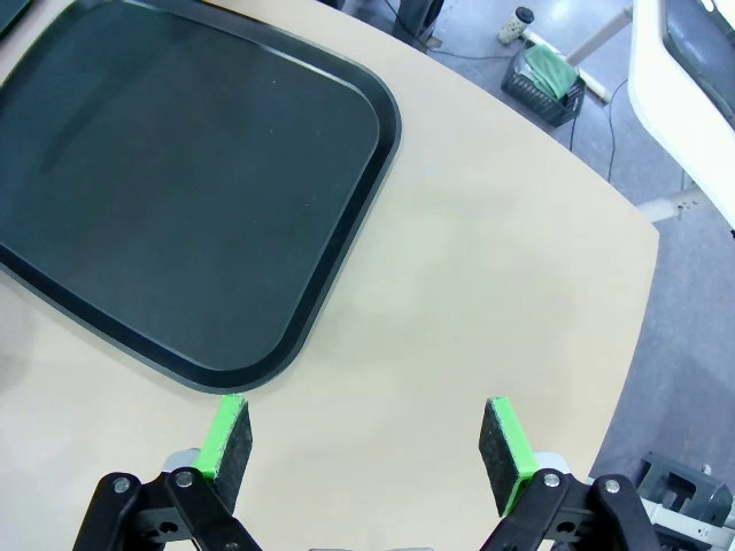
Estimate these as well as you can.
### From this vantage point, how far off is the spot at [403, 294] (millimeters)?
It's roughly 299 mm from the lens.

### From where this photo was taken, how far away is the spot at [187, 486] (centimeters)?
Estimated at 8.2 cm.

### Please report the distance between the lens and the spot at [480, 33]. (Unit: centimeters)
Close to 137.8 cm.

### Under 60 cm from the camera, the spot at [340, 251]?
Yes.

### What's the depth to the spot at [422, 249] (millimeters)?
I'd estimate 306 mm.

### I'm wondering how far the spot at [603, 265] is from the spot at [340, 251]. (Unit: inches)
I get 9.9 in.

